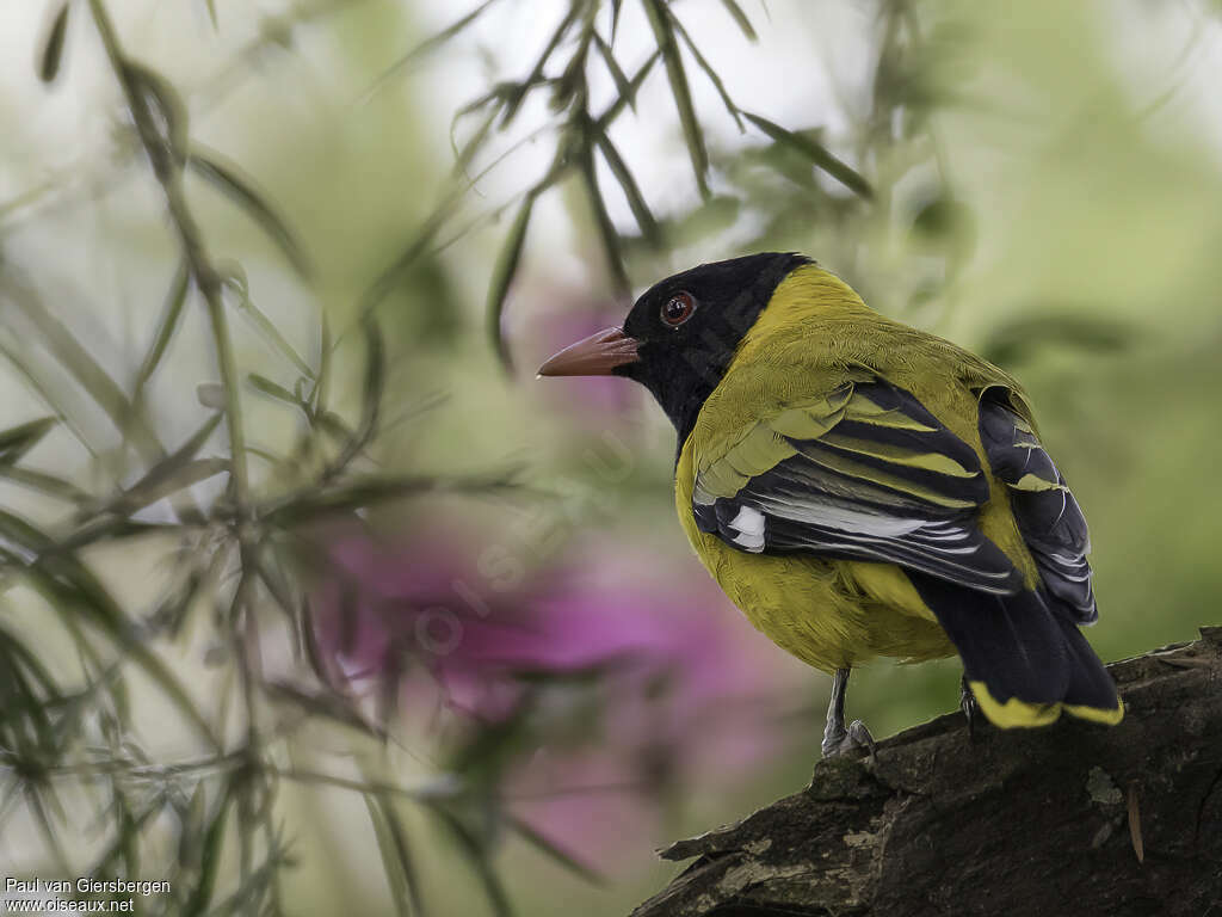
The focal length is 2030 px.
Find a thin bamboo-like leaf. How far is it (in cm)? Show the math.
Position in the image: (372, 496)
Endpoints: (260, 512), (510, 475)
Apparent size = sqrt((510 - 260)^2 + (512 - 475)^2) = 253 px
True size: about 6.4 cm
Distance = focal length * true size / apparent size = 2030 * 6.4 / 253 = 51.4 cm
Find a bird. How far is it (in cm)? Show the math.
Position in the image: (862, 487)
Endpoints: (647, 291), (1116, 721)
Apparent size = sqrt((1116 - 647)^2 + (721 - 291)^2) = 636 px
True size: about 14.5 cm
Distance = focal length * true size / apparent size = 2030 * 14.5 / 636 = 46.3 cm
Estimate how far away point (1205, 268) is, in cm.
67.2
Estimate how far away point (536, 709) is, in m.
0.527
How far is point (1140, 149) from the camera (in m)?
0.684
